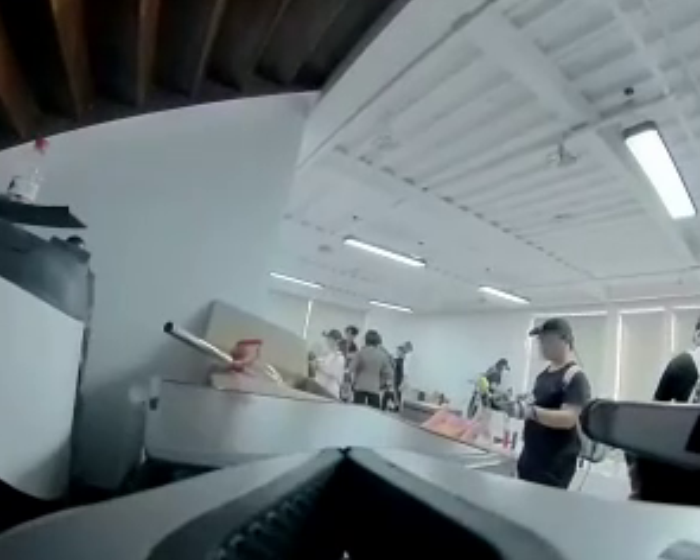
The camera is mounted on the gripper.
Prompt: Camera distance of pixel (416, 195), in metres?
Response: 3.496 metres.

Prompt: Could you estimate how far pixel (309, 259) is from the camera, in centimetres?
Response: 482.6 centimetres.

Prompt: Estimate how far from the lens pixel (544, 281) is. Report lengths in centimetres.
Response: 532.5 centimetres.

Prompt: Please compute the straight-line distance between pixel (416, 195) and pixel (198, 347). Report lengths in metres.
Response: 2.861 metres.

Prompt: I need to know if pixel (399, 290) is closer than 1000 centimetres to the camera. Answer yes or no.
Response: Yes.

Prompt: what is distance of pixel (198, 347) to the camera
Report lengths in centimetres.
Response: 110.6 centimetres.

